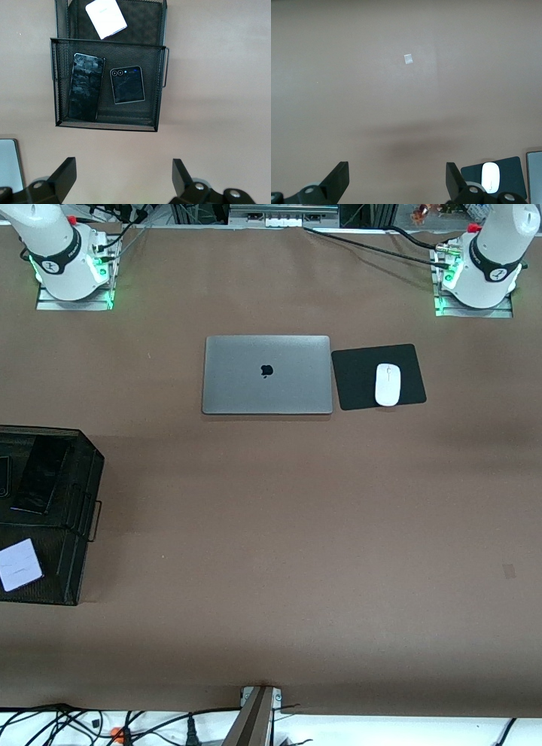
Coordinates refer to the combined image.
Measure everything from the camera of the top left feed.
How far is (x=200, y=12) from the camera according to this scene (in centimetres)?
47.5

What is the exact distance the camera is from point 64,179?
127mm

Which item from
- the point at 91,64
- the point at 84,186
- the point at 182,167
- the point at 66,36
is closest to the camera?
the point at 182,167

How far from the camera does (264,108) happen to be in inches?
21.66

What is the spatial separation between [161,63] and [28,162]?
574 mm

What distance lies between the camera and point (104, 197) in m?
0.624

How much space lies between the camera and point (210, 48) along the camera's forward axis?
0.500 meters

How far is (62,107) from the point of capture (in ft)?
1.336

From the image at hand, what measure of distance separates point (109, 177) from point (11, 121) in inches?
15.21

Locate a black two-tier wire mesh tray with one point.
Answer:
(107, 82)

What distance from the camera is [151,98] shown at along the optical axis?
496 millimetres

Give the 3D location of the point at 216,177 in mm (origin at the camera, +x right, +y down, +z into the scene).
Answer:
(300, 283, 613)

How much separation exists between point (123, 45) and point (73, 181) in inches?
11.82

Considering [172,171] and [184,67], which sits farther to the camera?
[184,67]

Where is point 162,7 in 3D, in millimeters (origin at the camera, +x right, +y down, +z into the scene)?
(74, -274, 468)

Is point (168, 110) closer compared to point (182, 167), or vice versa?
point (182, 167)

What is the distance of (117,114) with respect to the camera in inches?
20.84

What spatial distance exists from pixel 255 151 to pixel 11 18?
900 mm
